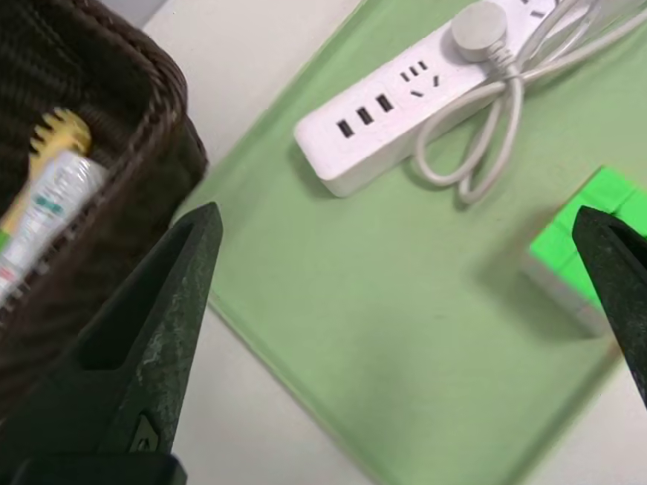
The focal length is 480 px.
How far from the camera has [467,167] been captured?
0.280 metres

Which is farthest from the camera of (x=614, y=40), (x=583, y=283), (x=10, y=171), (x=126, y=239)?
(x=10, y=171)

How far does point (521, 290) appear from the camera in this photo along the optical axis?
0.868ft

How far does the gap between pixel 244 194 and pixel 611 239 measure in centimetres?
26.4

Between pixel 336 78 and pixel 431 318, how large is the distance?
0.583ft

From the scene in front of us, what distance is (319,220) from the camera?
312mm

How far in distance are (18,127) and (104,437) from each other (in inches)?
15.24

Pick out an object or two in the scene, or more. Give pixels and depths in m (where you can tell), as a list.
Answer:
- tube [28,241]: 0.321 m
- strip [370,126]: 0.285 m
- cube [619,207]
- dark basket [133,62]: 0.272 m
- yellow comb [60,131]: 0.373 m

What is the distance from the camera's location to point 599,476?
234mm

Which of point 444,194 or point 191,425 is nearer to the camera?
point 444,194

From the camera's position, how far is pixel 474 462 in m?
0.252

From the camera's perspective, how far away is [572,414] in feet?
0.794

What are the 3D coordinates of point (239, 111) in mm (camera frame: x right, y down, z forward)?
(-62, -98, 361)

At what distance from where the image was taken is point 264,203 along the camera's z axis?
0.328m

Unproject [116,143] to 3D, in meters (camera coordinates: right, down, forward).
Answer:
(-0.158, -0.076, 0.377)

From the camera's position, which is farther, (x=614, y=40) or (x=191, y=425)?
(x=191, y=425)

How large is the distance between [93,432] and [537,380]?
0.241m

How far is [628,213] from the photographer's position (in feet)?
0.667
